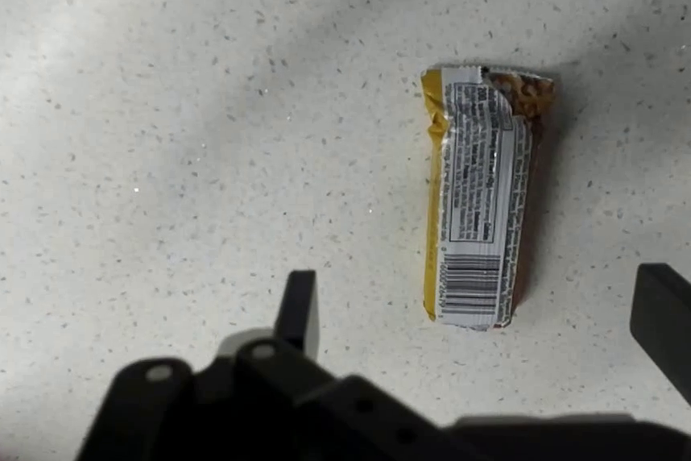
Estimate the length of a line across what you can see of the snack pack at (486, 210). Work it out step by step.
Real size ≈ 12.0 cm
Endpoints: (486, 67), (486, 330)
Size in the image = 330 − 67 = 263 px
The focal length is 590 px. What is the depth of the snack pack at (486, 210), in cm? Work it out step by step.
Depth = focal length × real size / size in the image = 590 × 12.0 / 263 = 26.9 cm
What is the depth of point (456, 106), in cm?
24.0
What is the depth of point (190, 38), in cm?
24.7
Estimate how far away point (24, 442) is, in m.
0.347
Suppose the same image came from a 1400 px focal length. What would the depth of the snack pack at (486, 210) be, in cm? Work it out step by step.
Depth = focal length × real size / size in the image = 1400 × 12.0 / 263 = 63.9 cm
